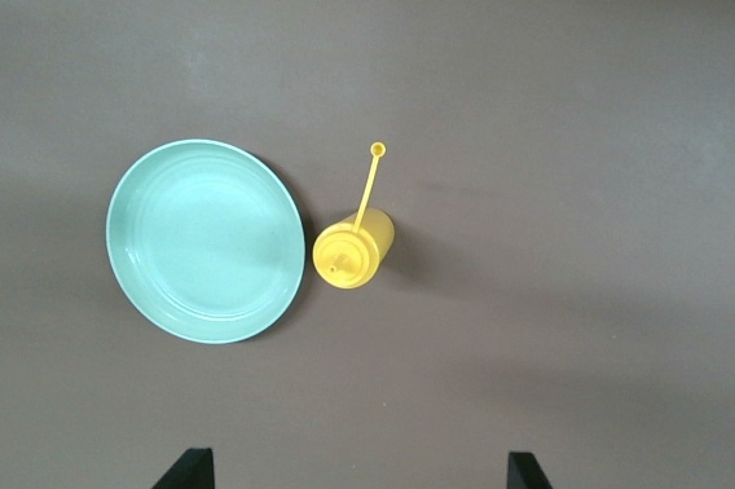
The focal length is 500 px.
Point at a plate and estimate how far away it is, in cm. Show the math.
Position in the image: (206, 242)
Endpoints: (205, 140), (205, 342)
Apparent size = 342 - 140 = 202 px
True size ≈ 19.9 cm
Distance = focal length * true size / apparent size = 500 * 19.9 / 202 = 49.3 cm
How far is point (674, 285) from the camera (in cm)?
48.1
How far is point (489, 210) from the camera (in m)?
0.48
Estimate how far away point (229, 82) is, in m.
0.47
